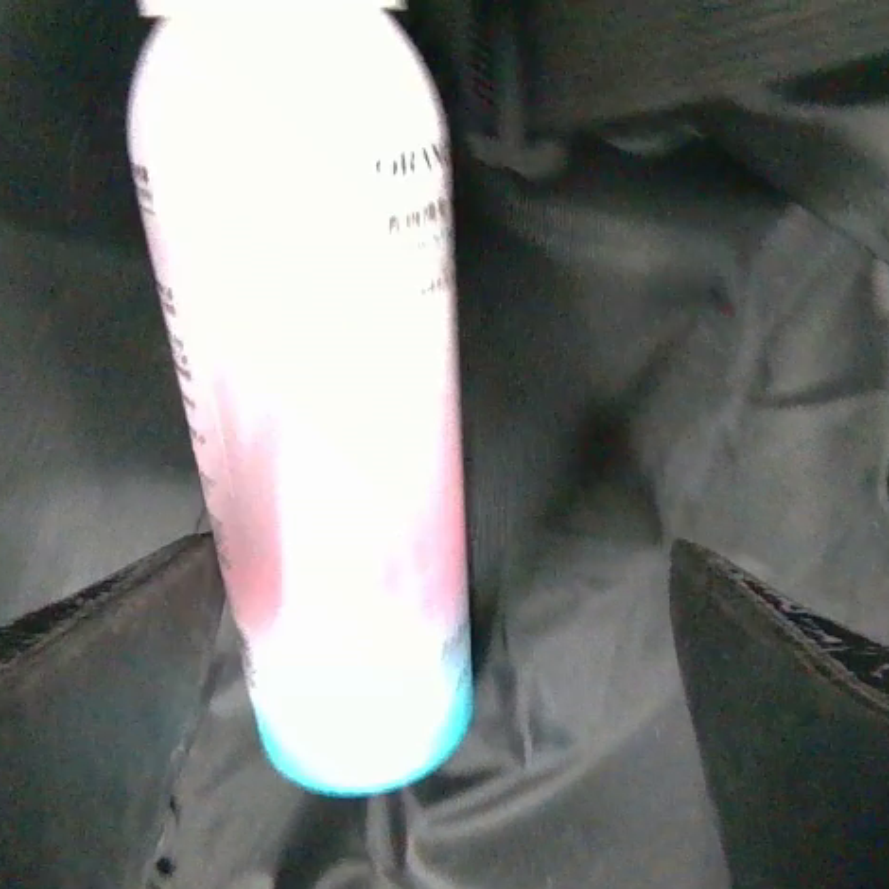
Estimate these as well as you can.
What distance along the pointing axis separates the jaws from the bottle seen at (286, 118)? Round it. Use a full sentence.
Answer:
Looking down the gripper's axis, the fingertips are behind the bottle seen at (286, 118) by 0.01 metres.
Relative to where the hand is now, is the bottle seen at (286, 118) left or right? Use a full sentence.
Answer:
The side of the gripper that the bottle seen at (286, 118) is on is the left.
